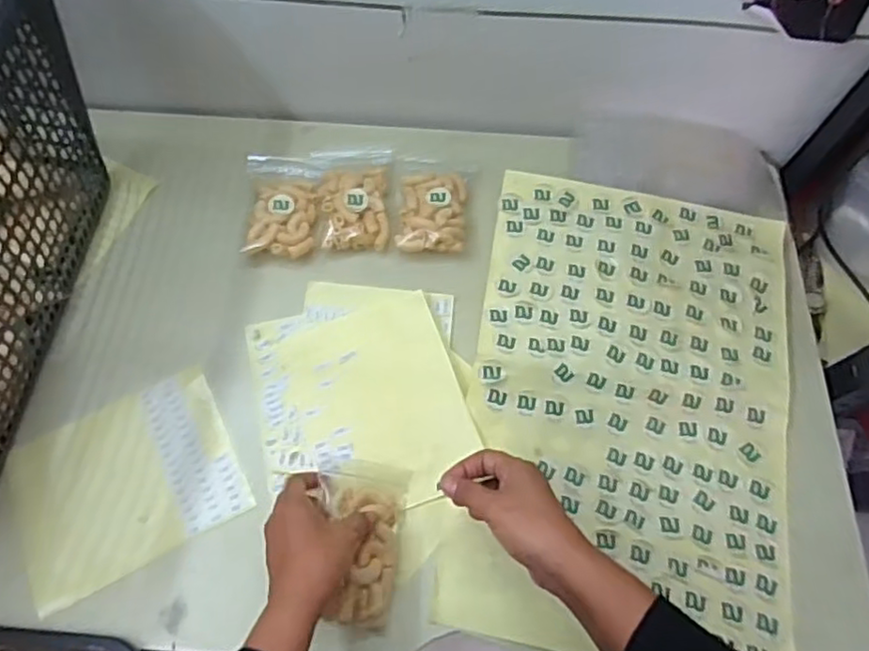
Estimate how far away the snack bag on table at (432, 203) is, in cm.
76.1
